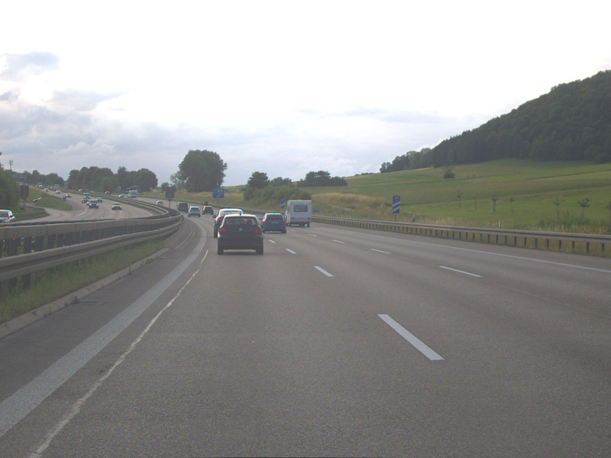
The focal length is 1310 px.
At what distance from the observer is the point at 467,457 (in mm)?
8140

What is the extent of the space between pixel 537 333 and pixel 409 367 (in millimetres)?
4255

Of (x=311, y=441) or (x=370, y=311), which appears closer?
(x=311, y=441)

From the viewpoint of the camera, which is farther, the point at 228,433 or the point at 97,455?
the point at 228,433

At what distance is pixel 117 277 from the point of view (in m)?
27.6

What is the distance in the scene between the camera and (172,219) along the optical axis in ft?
187

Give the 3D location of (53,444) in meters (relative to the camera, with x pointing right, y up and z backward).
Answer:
(-1.63, -1.38, -8.41)

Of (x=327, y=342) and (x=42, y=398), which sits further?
(x=327, y=342)

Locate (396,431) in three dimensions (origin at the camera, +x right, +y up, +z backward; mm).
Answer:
(633, -1391, -9068)

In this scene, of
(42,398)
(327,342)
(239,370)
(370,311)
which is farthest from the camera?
(370,311)

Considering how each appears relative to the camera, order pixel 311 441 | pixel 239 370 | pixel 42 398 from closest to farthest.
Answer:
pixel 311 441 < pixel 42 398 < pixel 239 370

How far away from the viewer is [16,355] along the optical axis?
1361 centimetres

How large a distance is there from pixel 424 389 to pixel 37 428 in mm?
3619

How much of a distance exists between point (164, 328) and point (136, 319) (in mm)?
1410

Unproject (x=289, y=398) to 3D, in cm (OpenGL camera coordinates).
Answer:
(-13, -137, -1068)

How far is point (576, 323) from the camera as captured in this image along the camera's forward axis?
59.0 ft

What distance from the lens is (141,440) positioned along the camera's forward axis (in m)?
8.71

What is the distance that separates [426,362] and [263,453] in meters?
5.29

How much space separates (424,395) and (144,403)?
7.61 ft

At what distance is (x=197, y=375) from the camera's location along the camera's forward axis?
12.2 m

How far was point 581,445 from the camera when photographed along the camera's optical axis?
8634 millimetres

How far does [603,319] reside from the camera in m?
18.6

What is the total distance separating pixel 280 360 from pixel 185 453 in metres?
5.24
